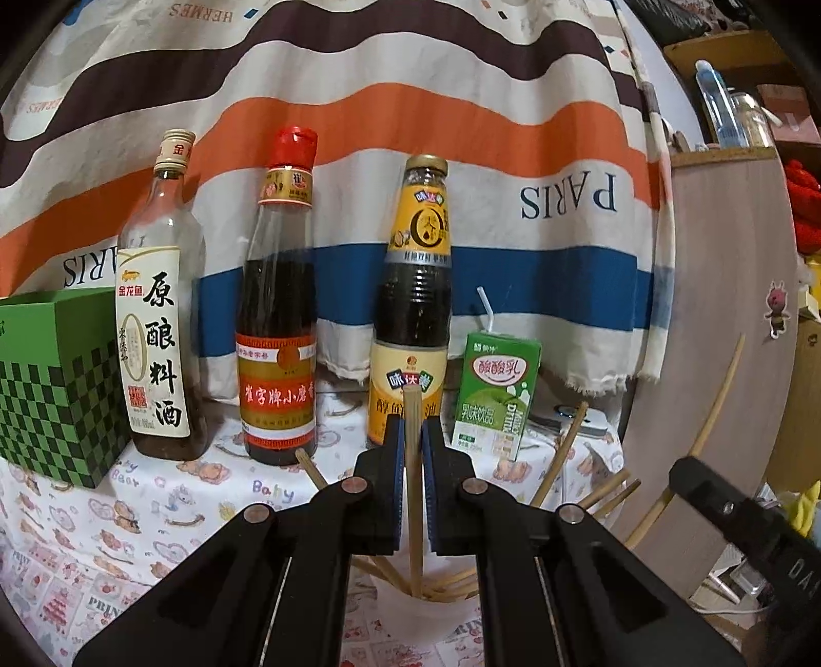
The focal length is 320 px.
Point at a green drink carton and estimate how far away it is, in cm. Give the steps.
Location: (500, 369)
Edges: (459, 389), (531, 401)
Apparent span = √((531 − 459)² + (401 − 389)²) = 73 px
True span ≈ 6.3 cm
Distance = focal length × true span ÷ apparent span = 320 × 6.3 ÷ 73 = 27.6 cm
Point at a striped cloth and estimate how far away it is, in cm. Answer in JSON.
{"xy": [537, 107], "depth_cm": 24.3}
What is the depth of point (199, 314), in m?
0.205
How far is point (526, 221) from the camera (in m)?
0.281
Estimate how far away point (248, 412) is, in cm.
20.4
